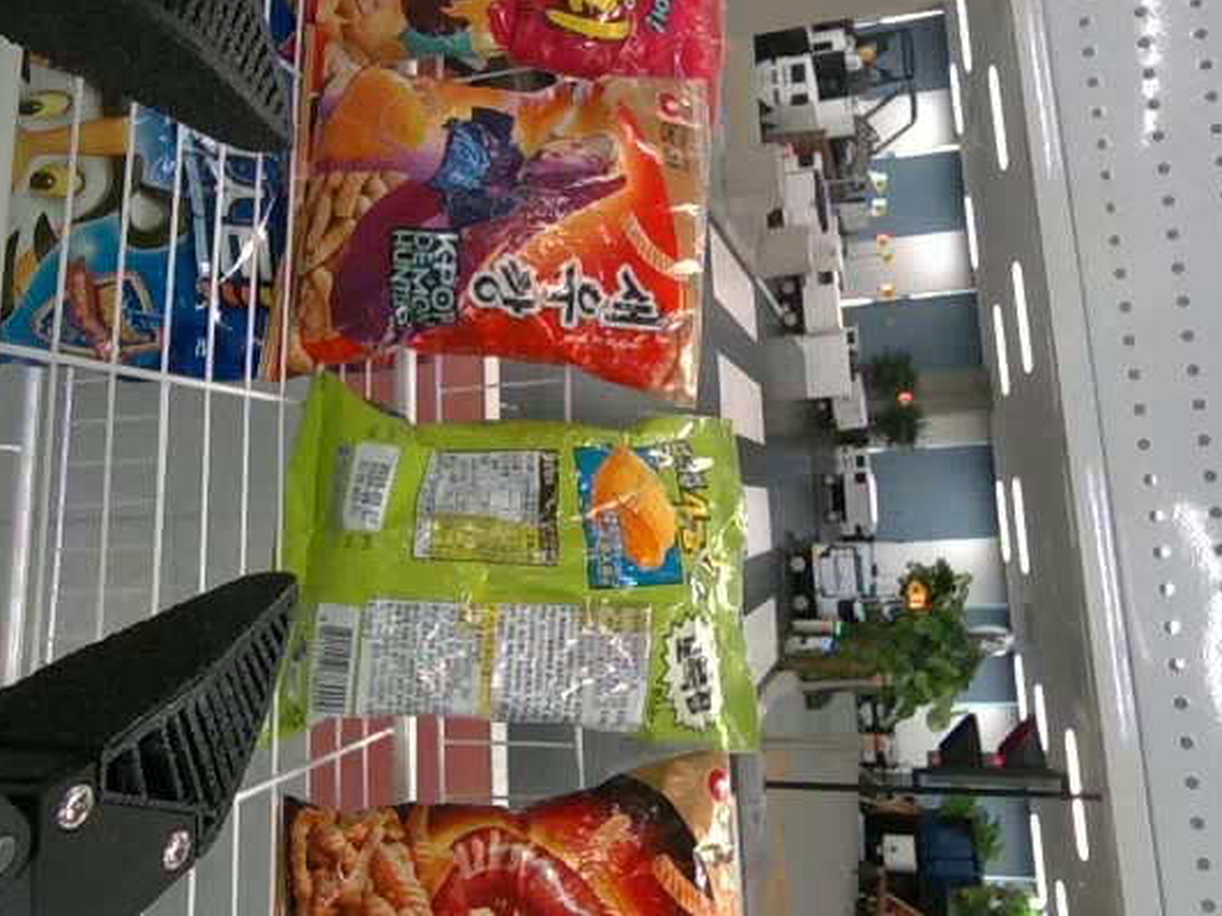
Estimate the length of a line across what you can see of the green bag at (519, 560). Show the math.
True size ≈ 21.6 cm
Edge pixels: (286, 551), (741, 570)
Size in the image = √((741 − 286)² + (570 − 551)²) = 455 px
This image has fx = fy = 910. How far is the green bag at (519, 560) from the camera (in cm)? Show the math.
Depth = focal length × true size / size in the image = 910 × 21.6 / 455 = 43.2 cm
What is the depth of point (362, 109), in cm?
44.7
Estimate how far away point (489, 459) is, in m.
0.420
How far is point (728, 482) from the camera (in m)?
0.465
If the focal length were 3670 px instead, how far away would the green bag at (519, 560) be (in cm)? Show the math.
Depth = focal length × true size / size in the image = 3670 × 21.6 / 455 = 174.2 cm
